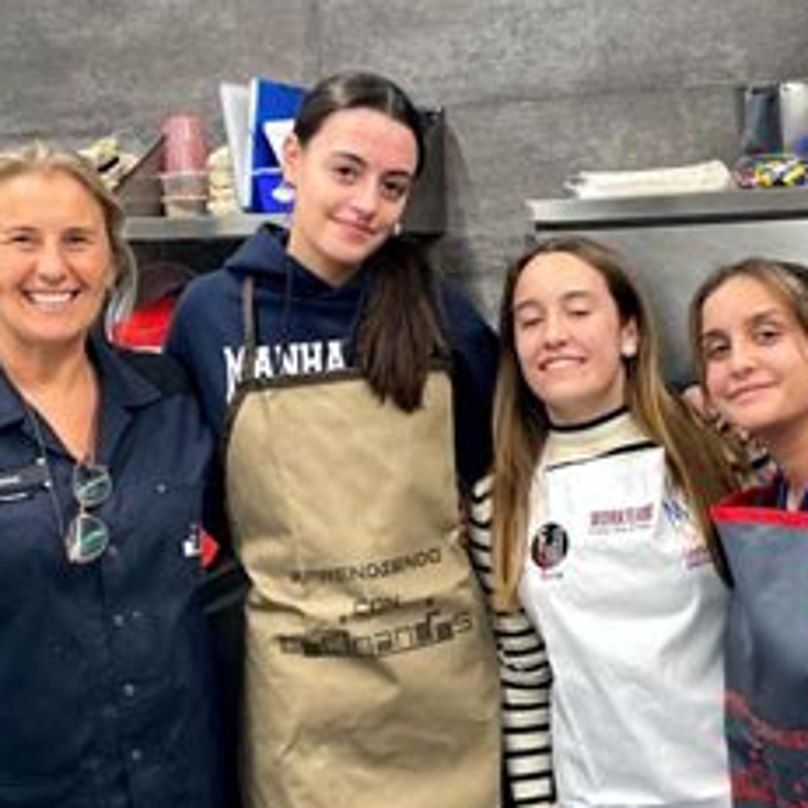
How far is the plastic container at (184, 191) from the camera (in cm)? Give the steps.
Endpoints: (161, 193), (208, 193)
Real size ≈ 9.9 cm
Apparent size = 208 − 161 = 47 px
Focal length ≈ 1330 px
Depth = focal length × real size / apparent size = 1330 × 9.9 / 47 = 280.1 cm
